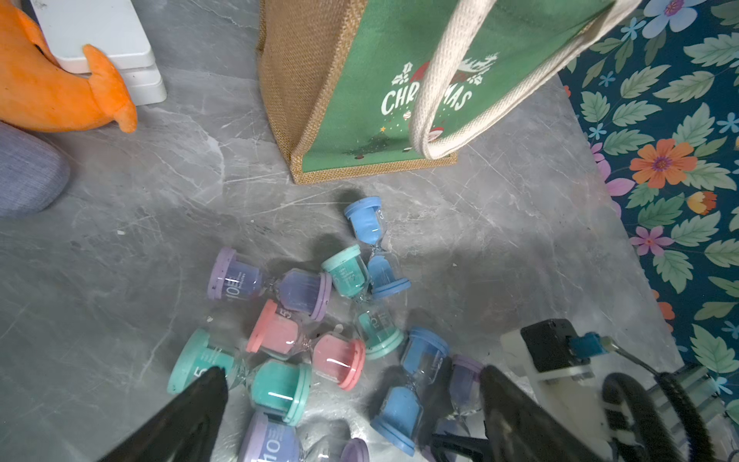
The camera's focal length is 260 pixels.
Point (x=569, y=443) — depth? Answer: Approx. 0.061 meters.
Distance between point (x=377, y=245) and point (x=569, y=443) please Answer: Approx. 0.252 meters.
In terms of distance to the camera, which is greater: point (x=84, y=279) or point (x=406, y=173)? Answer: Point (x=406, y=173).
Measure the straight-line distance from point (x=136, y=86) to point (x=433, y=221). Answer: Approx. 0.348 meters.
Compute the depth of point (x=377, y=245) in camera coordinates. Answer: Approx. 0.310 meters.
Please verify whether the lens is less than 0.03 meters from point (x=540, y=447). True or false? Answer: False.
